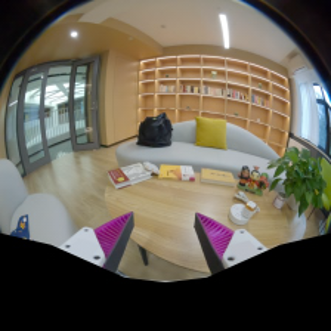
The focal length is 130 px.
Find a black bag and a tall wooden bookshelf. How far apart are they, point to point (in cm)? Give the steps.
Black bag: at (156, 130), depth ~ 126.1 cm
Tall wooden bookshelf: at (215, 92), depth ~ 240.4 cm
Gap across the image ~ 175.3 cm
Depth gap = 240.4 - 126.1 = 114.3 cm
Distance = sqrt(gap across the image**2 + depth gap**2) = sqrt(175.3**2 + 114.3**2) = 209.3 cm
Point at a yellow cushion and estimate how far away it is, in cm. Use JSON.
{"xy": [212, 133], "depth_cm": 142.7}
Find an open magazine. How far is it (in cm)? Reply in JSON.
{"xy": [130, 174], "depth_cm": 65.3}
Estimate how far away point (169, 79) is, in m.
2.515
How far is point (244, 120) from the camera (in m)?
2.362
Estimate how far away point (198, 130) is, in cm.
147.4
